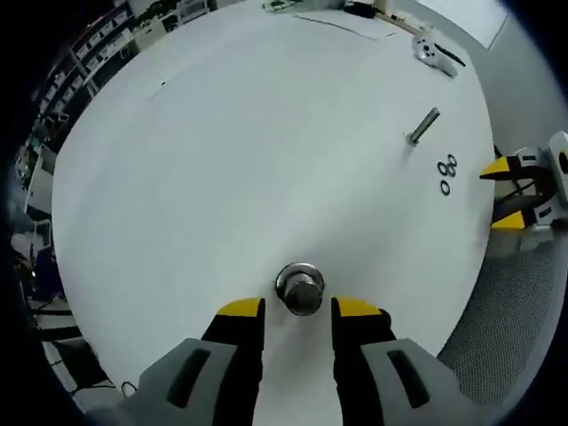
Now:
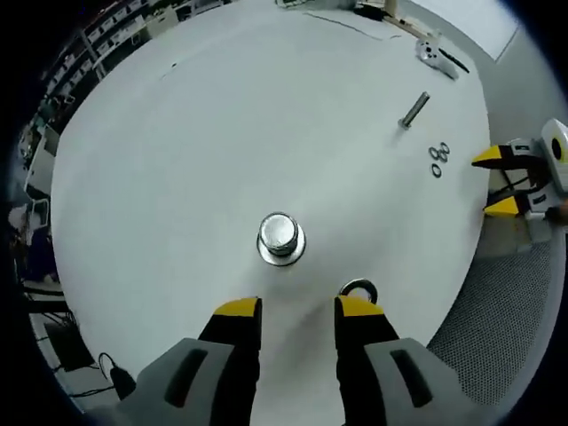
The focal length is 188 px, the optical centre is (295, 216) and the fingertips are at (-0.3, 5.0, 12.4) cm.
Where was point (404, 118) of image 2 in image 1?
[411, 134]
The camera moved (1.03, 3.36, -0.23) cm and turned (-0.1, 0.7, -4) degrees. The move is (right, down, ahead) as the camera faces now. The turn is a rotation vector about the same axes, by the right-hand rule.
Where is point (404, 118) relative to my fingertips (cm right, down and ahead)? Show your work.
Match in image 1: (411, 134)
Lens distortion: too large to triangulate
Depth by eye ≈ 18.3 cm
Right of the camera ≈ 13.6 cm
Down from the camera ≈ -12.2 cm
Offset = (right, down, depth) - fingertips = (13.6, -12.2, 18.3) - (-0.3, 5.0, 12.4) = (13.9, -17.2, 5.9) cm
Would closing now pinch that exact spot? no
